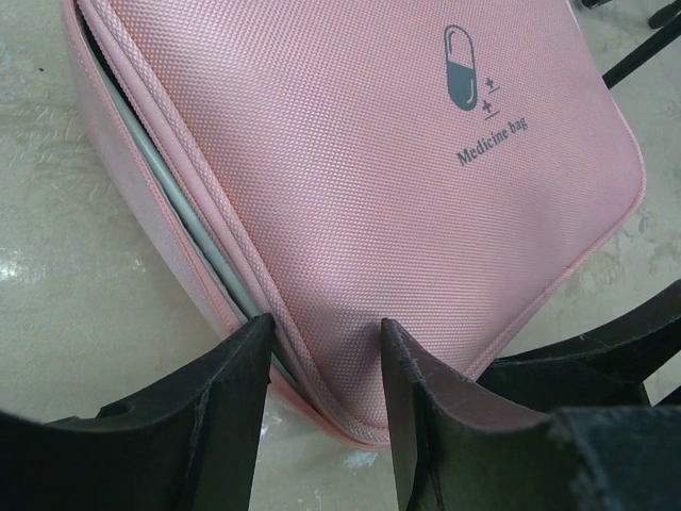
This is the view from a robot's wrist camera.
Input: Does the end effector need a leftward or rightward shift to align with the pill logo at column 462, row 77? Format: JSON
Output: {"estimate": "right"}
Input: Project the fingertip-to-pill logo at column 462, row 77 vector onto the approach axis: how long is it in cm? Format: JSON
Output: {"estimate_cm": 10.1}
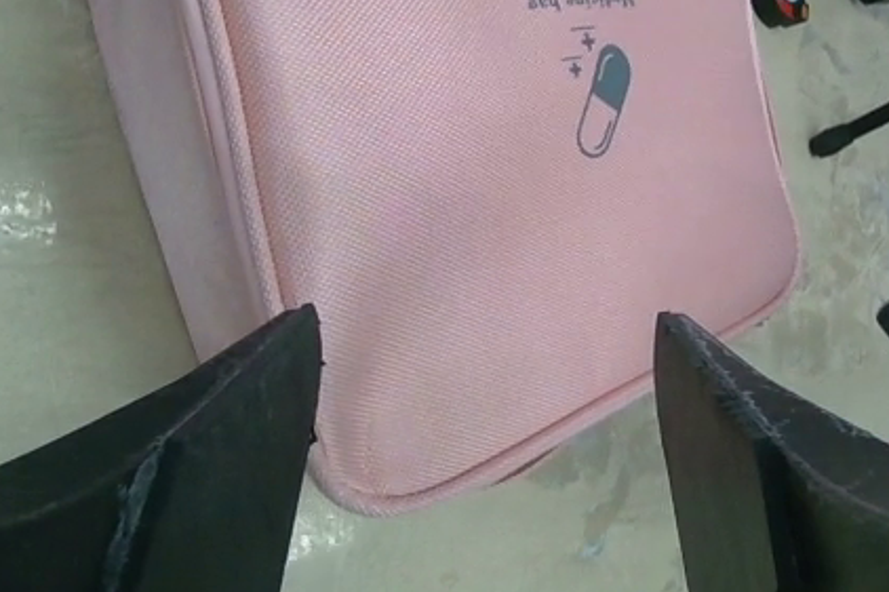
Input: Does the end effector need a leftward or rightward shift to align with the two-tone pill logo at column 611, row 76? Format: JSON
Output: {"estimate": "right"}
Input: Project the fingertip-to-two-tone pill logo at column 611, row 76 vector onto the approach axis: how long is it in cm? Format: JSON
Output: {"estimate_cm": 13.6}
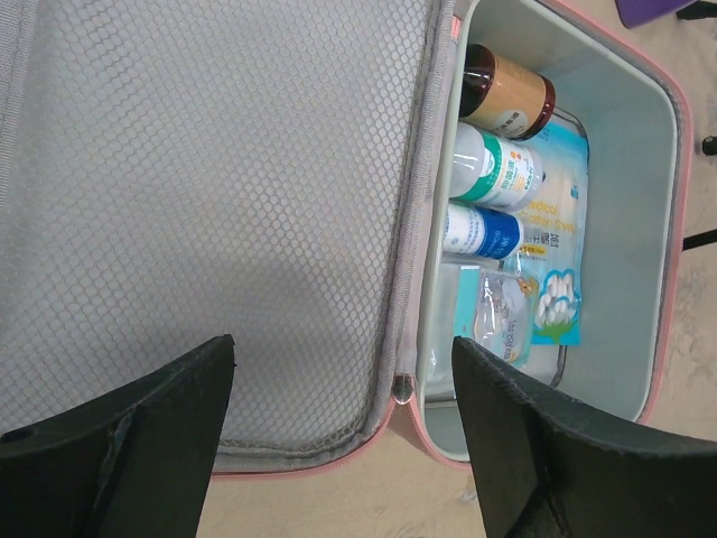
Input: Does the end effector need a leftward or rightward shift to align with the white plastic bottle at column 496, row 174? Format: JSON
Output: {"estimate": "right"}
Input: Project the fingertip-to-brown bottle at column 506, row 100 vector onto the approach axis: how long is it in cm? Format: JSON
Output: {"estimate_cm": 17.7}
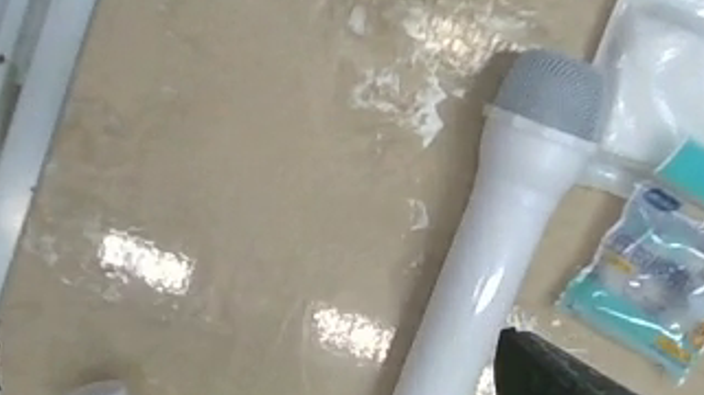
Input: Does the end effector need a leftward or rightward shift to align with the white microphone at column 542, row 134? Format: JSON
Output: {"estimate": "right"}
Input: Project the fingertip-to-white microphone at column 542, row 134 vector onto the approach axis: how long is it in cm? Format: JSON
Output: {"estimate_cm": 16.4}
